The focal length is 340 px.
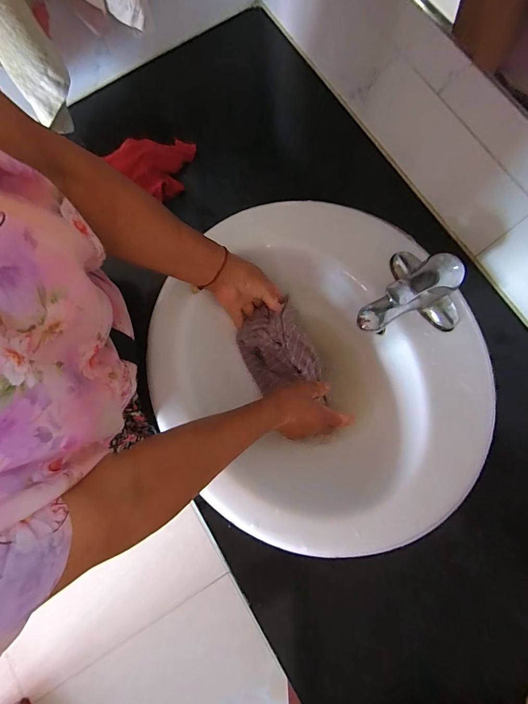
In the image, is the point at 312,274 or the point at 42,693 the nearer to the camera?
the point at 312,274

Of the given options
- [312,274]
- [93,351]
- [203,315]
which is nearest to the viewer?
[93,351]

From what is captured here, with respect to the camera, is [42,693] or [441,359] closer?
[441,359]

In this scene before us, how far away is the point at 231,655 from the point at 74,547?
131.7 centimetres

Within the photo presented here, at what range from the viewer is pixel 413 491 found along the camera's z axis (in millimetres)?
432

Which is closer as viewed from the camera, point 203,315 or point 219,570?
point 203,315

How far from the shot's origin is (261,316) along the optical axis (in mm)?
535

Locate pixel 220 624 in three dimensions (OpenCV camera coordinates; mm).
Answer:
(-155, 972, 1200)

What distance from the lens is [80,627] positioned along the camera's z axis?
1.129 meters

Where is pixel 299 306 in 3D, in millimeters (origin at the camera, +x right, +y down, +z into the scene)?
(61, -79, 579)

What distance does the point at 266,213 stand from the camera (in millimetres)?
521

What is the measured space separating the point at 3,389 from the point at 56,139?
238 millimetres

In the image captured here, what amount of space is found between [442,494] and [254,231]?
44.5 centimetres

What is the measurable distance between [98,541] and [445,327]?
1.511 ft

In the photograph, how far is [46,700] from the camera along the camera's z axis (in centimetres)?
109.5

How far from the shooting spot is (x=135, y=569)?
1.162 meters

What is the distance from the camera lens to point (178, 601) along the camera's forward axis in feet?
3.671

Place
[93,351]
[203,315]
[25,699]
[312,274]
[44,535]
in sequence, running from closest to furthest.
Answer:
[44,535]
[93,351]
[312,274]
[203,315]
[25,699]

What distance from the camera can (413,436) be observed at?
18.11 inches

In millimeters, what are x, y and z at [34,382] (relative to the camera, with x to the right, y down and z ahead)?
(-156, 21, 229)

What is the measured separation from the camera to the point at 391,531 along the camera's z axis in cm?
41.7

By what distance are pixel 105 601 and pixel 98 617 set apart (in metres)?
0.047

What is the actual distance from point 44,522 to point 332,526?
31.7 cm
